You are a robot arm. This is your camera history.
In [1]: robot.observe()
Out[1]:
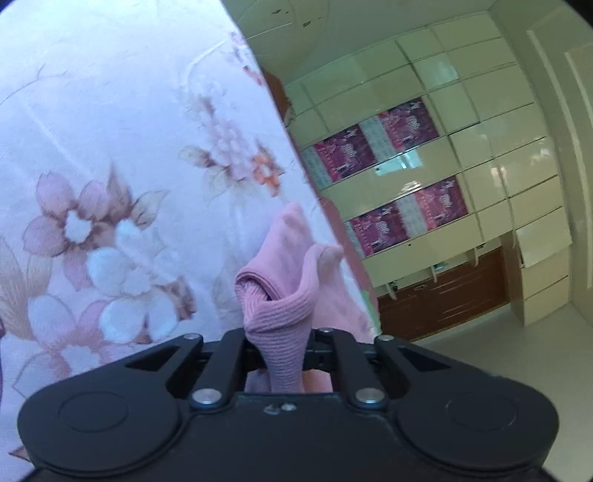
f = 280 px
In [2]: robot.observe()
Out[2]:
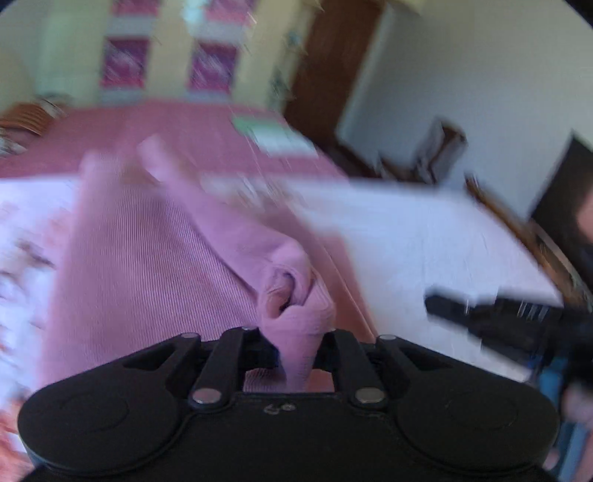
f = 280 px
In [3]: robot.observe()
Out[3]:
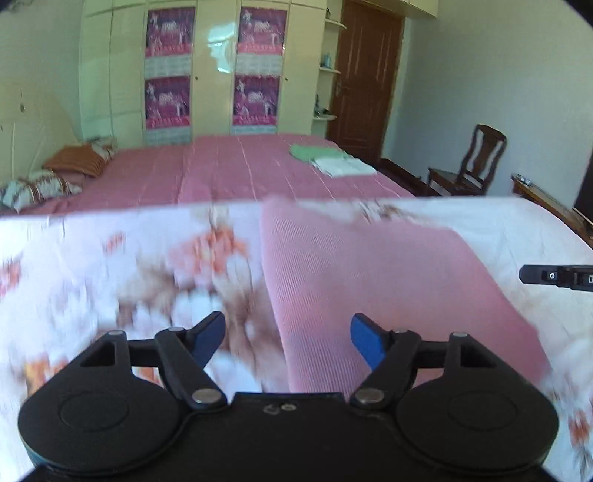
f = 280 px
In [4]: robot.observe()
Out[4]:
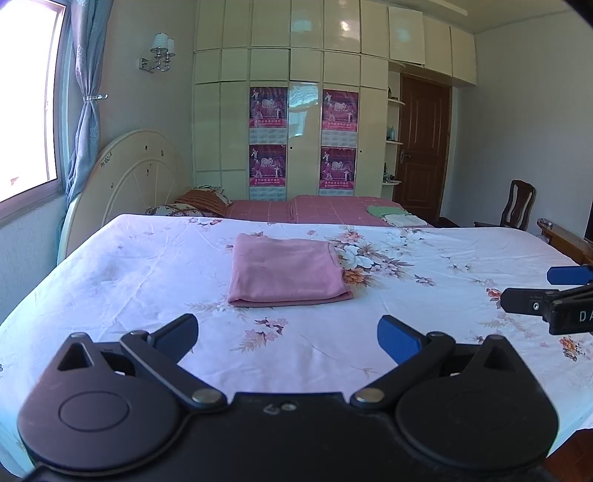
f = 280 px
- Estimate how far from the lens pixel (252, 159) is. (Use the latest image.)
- 2.71 m
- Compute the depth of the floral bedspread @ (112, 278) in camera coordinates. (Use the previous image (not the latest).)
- 0.24 m
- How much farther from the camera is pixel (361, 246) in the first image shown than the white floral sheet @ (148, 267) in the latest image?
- 1.87 m
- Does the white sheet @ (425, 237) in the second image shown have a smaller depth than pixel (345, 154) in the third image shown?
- Yes
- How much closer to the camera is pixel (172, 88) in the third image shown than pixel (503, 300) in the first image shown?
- 0.88 m
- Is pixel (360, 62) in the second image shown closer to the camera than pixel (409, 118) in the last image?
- Yes
